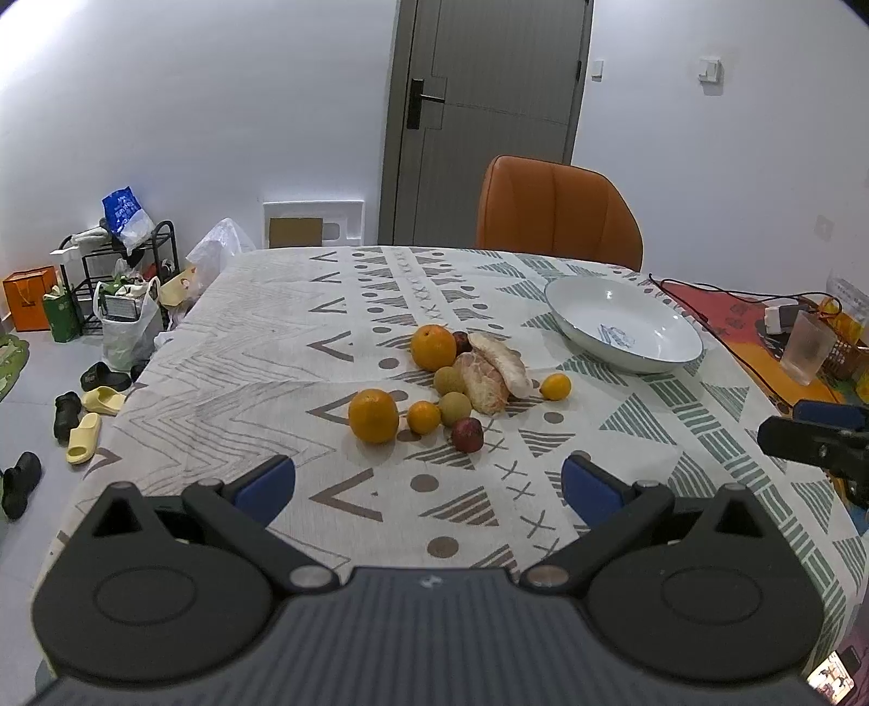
What depth does the camera see the white plate at (617, 322) at? In cm, please. 48.9 cm
What distance separates the small dark red fruit at (466, 437) from the camera? In cm, please. 28.1 cm
Test: the small yellow fruit at (423, 415) width greater than 6 cm? Return a boolean. false
Along the viewing direction, how far away is the small yellow fruit at (423, 415)? In cm, please. 29.3 cm
Length of the straight line joining the white plate at (617, 322) and the small yellow fruit at (423, 415)? In cm, please. 33.0 cm
